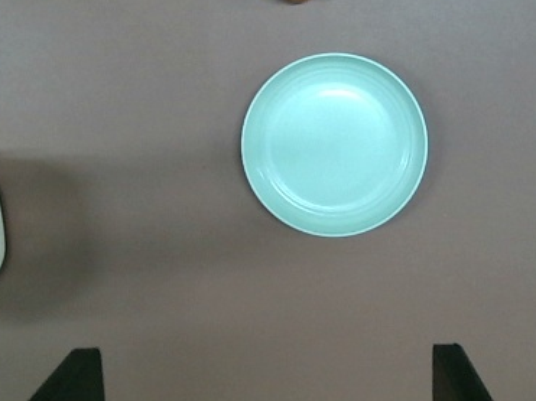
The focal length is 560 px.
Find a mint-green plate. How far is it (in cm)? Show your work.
Pixel: (335, 130)
Endpoints: (241, 144), (426, 144)
Apparent size = 426 - 241 = 185 px
True size ≈ 19.8 cm
Depth = focal length * true size / apparent size = 560 * 19.8 / 185 = 59.9 cm
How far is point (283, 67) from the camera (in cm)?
60.6
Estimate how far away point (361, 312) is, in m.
0.65
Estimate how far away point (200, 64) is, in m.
0.61
